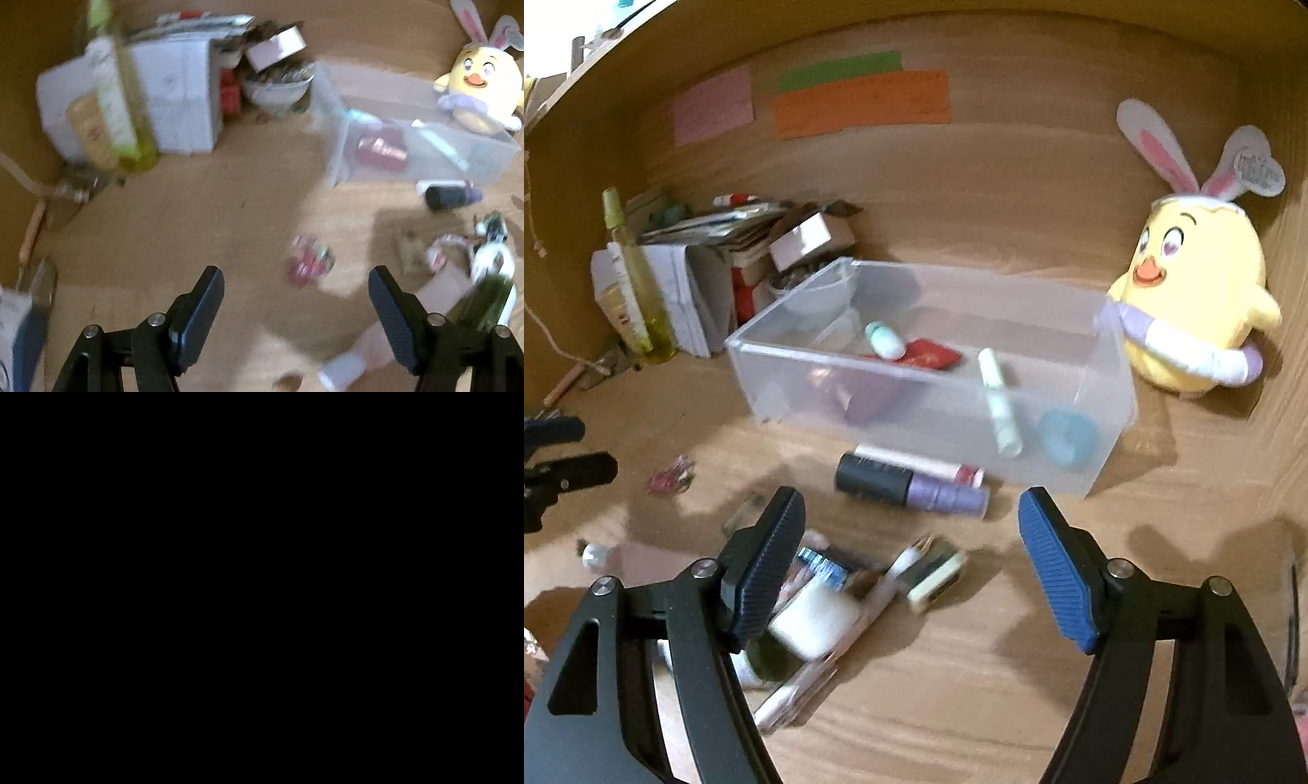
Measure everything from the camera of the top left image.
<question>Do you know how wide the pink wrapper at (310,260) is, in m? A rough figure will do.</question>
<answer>0.04 m</answer>
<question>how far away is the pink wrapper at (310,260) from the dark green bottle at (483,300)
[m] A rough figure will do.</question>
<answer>0.14 m</answer>
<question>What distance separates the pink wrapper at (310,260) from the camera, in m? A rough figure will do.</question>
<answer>0.19 m</answer>
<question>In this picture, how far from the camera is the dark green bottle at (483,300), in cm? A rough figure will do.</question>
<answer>13 cm</answer>
